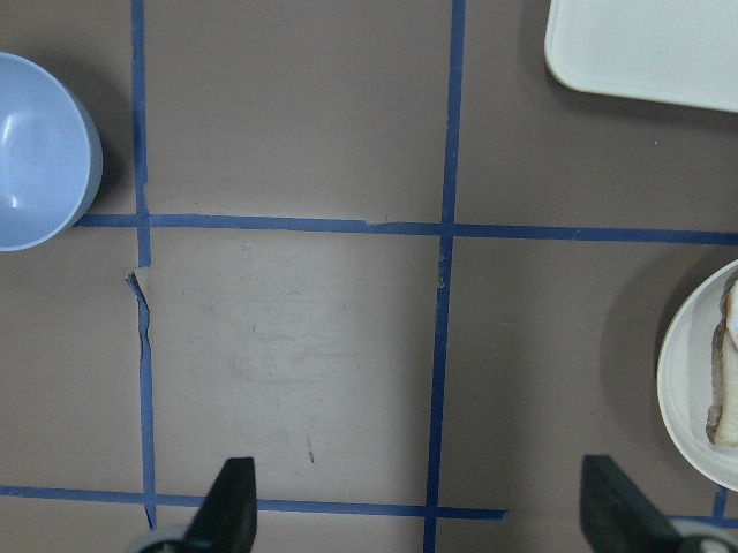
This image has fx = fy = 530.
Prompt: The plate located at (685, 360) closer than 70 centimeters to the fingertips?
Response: yes

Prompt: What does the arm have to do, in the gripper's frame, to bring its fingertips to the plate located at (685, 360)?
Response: 23.7 centimeters to the right; 3.5 centimeters down; 26.0 centimeters forward

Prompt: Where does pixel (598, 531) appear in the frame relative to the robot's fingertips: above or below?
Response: below

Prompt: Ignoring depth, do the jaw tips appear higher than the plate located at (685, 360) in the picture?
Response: no

